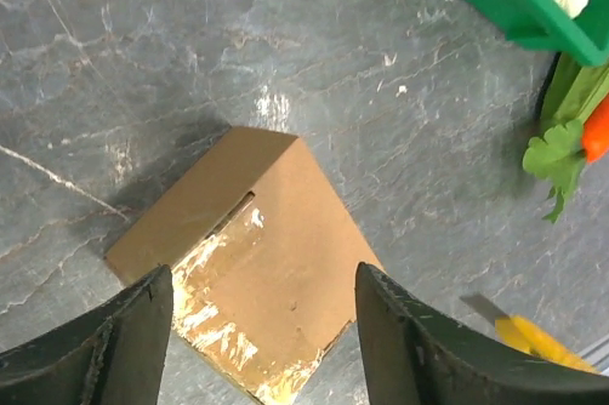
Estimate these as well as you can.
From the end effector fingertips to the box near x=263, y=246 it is 7.3 centimeters.
